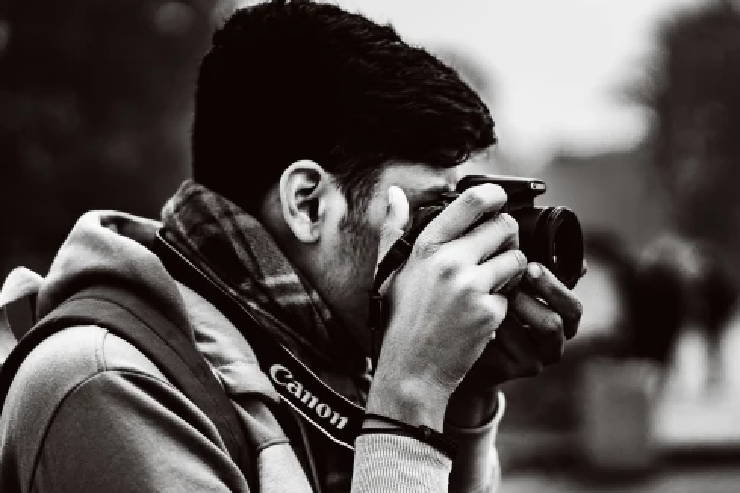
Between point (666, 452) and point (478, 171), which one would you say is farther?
point (666, 452)

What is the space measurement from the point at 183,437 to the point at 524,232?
0.55 meters

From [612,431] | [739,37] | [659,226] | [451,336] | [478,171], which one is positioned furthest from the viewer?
[659,226]

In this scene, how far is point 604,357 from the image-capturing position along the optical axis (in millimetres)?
13806

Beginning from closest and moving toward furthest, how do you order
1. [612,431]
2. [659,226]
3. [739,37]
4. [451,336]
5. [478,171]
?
[451,336] → [478,171] → [612,431] → [739,37] → [659,226]

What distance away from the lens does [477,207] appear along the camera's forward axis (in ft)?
4.99

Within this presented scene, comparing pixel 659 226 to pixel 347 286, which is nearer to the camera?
pixel 347 286

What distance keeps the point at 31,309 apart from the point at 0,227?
806 inches

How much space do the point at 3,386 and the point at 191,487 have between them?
288 mm

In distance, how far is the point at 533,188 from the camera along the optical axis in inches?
66.3

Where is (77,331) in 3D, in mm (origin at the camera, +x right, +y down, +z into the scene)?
(-318, 93, 1387)

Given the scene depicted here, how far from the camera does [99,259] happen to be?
1.52 meters

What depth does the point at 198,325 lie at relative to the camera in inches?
61.7

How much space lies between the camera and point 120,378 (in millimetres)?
1330

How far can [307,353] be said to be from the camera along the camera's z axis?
5.38 feet

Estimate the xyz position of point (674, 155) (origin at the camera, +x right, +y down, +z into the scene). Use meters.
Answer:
(13.64, -4.10, 55.79)

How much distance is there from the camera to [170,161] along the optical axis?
2861cm

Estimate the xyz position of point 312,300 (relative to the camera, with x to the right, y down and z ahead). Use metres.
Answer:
(-0.07, 0.07, 1.62)

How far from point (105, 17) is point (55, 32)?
3.12 m

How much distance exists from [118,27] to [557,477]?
17.0 m

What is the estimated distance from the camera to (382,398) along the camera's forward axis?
142 centimetres

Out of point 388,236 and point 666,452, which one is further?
point 666,452

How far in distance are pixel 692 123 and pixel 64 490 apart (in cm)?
5354
